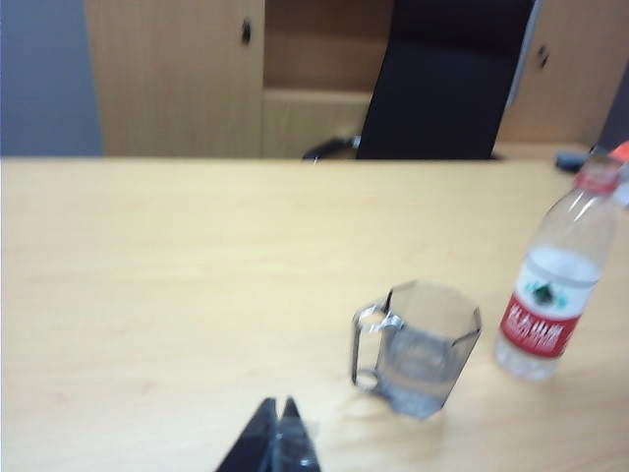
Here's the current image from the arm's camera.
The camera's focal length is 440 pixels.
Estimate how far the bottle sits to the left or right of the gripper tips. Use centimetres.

right 22.1 centimetres

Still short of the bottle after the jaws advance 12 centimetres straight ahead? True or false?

true

